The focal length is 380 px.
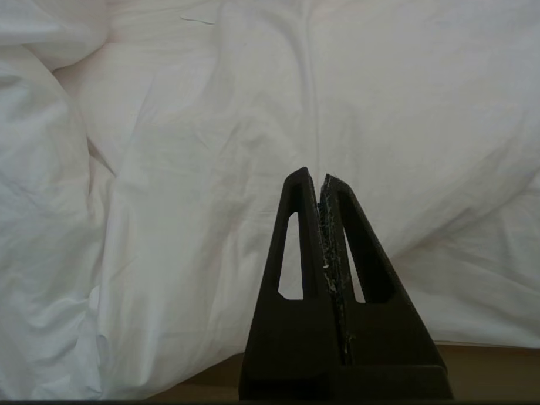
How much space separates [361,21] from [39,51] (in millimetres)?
316

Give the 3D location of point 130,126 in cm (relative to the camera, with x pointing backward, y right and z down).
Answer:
(-38.9, -13.9, -7.6)

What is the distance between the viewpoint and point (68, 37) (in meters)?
0.402

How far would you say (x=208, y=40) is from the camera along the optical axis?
476mm

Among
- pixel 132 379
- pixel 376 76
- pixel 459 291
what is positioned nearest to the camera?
pixel 132 379

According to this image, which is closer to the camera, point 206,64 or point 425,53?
point 425,53

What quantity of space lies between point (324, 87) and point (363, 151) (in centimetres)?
6.8

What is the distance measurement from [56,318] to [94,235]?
8.7 centimetres

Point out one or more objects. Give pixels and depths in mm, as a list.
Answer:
- hanging duvet [413, 108]: 320 mm

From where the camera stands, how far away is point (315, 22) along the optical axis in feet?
1.228

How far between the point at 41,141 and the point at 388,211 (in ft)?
0.952

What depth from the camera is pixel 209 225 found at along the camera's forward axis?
0.317 metres

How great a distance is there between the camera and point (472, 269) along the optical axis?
15.08 inches

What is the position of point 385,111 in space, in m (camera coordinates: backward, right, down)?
(-0.321, 0.100, -0.078)

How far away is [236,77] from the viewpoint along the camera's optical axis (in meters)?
0.358

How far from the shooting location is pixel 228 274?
1.088ft

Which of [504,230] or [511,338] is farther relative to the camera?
[511,338]

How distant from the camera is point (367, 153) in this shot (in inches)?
12.44
